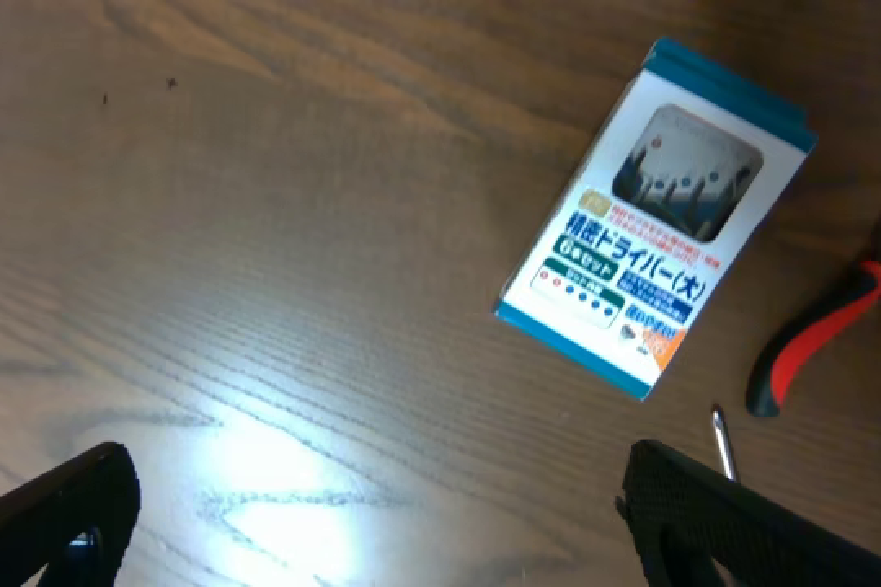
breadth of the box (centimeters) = 7.4
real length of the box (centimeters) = 14.4
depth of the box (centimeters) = 22.5
